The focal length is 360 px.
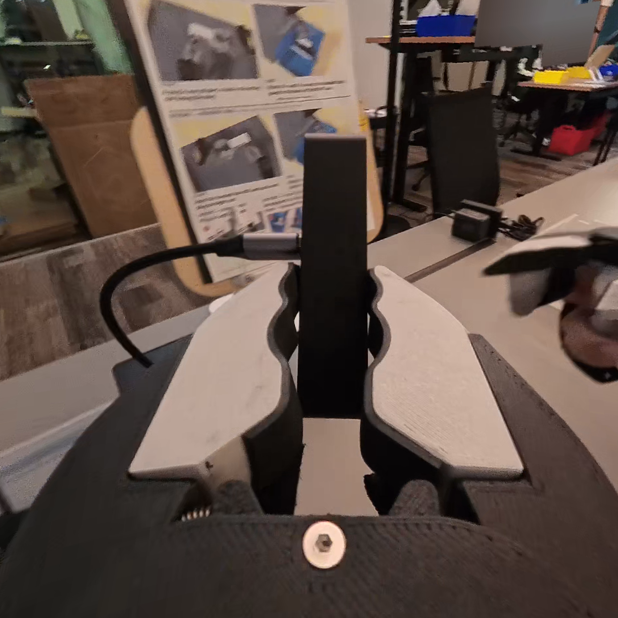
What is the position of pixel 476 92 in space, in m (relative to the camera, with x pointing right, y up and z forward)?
(0.573, 0.728, 1.138)

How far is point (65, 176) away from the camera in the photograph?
2360mm

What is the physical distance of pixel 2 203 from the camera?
2784 millimetres

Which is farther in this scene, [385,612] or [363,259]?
[363,259]

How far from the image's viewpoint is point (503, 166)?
362.4cm

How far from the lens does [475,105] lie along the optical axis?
115.2 cm

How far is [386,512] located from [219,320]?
353 millimetres

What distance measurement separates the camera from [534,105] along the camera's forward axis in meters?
3.92

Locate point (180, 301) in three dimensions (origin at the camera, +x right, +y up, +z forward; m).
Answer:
(-0.654, 0.043, 1.950)

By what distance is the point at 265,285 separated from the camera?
11.4 centimetres

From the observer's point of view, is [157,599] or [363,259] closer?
[157,599]

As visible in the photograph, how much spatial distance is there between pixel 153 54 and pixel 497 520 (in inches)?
19.19

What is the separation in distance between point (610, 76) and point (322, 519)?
18.266ft

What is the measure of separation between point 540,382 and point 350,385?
492 mm

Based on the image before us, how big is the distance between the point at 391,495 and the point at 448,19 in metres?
2.59

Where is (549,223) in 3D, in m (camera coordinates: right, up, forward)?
(0.679, 0.239, 0.943)

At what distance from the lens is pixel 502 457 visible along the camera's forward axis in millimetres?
63

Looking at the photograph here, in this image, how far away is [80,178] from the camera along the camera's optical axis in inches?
93.38

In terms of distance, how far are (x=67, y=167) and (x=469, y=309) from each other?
101.88 inches

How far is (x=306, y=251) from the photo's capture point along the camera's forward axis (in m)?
0.13
